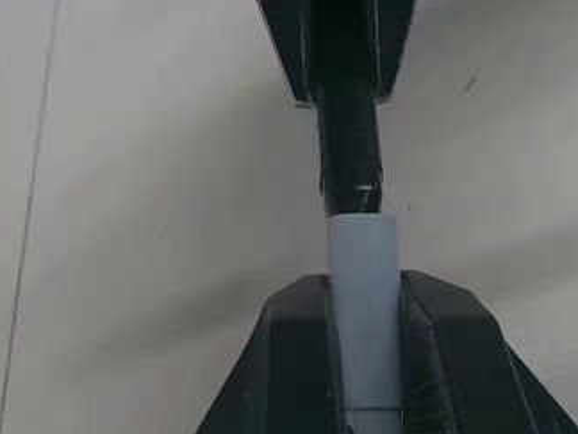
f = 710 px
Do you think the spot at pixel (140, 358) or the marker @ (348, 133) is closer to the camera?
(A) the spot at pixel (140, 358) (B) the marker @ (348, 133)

B

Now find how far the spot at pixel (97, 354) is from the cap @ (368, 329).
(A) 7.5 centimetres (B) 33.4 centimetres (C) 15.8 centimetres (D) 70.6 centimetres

C

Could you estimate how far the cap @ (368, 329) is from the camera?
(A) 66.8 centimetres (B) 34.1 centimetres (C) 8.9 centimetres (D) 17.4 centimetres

C

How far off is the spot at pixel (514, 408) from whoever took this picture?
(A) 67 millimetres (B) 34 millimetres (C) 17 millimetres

A

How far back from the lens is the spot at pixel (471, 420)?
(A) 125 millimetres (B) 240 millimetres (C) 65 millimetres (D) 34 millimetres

C

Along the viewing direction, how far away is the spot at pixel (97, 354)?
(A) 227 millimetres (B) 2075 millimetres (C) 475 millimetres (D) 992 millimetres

A

